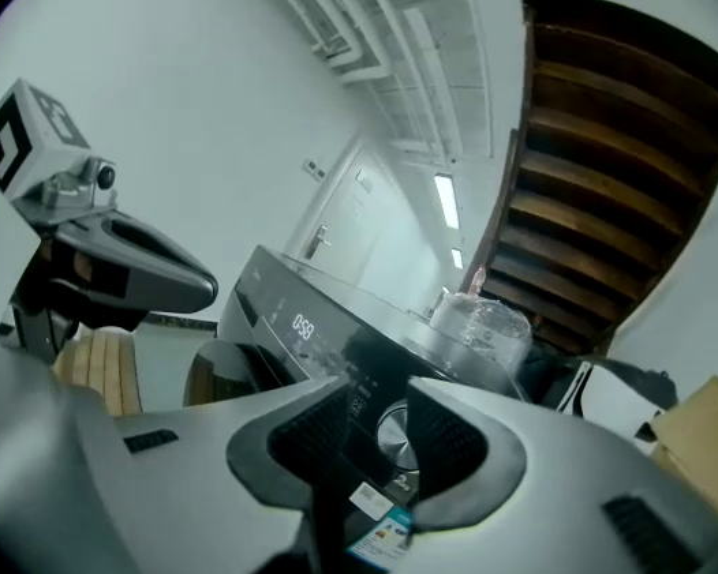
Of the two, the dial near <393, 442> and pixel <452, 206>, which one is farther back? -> It's pixel <452, 206>.
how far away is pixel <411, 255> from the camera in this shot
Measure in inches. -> Looks like 133.2 in.
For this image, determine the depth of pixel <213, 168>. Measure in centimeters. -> About 100.4 cm from the camera.
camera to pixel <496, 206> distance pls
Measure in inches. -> Depth: 67.6 in.
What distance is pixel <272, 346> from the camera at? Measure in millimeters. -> About 291 mm.
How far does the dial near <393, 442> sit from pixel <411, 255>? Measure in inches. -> I get 134.2 in.
